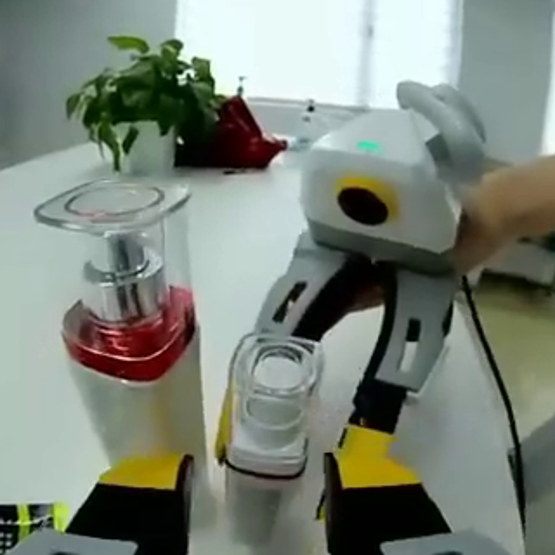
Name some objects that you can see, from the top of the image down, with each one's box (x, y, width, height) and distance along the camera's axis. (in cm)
- green potted plant: [66, 36, 154, 137]; 69.5 cm
- red bag: [177, 95, 109, 75]; 87.3 cm
- red and white blender: [35, 179, 171, 284]; 10.0 cm

